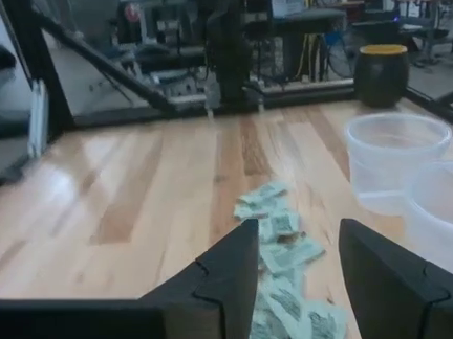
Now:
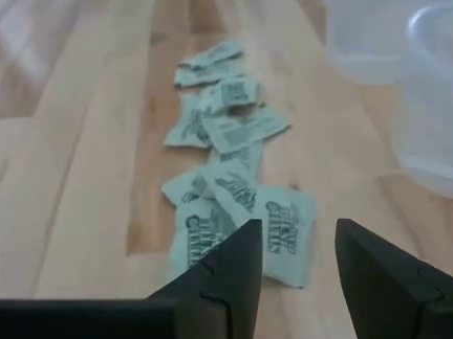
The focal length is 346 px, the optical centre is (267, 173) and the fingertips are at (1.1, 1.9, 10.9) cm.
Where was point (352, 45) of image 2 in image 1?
[369, 185]
